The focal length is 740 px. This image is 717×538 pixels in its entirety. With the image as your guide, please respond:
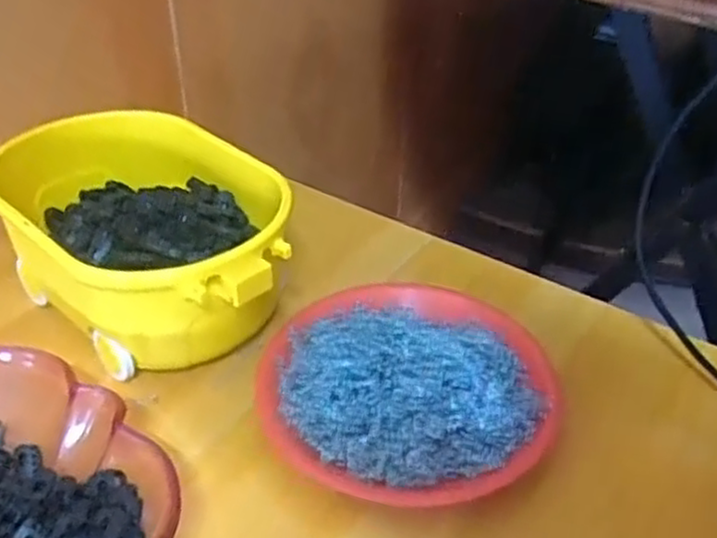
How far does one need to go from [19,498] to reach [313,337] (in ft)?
0.671

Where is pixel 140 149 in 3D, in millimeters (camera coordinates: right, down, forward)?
(-178, -98, 612)

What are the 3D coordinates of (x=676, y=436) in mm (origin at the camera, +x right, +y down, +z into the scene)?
(225, 119, 515)

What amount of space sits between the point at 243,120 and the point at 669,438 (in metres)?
1.180

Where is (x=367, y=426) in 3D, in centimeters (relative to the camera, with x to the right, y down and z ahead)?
(0.6, 9.9, 46.6)

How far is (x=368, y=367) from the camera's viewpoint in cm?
49.7

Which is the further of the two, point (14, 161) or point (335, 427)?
point (14, 161)

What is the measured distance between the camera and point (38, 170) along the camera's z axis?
602 millimetres

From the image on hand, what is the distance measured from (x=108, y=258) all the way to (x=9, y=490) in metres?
0.161

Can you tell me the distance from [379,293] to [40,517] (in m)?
0.273

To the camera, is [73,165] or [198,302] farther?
[73,165]

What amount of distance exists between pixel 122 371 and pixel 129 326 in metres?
0.047

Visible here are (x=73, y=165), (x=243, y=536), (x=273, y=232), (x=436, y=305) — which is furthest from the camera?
(x=73, y=165)

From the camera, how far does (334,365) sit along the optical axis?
49.7cm

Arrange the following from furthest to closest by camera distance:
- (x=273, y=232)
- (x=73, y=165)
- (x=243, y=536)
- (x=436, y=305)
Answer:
(x=73, y=165) → (x=436, y=305) → (x=273, y=232) → (x=243, y=536)

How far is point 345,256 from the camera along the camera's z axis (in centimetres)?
62.7

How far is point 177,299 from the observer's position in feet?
1.524

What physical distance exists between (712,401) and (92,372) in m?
0.442

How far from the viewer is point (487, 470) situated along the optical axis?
1.439ft

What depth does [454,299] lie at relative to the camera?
55.2cm

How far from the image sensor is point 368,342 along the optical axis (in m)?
0.518

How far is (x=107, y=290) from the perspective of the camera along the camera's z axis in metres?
0.461

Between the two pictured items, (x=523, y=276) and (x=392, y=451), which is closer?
(x=392, y=451)
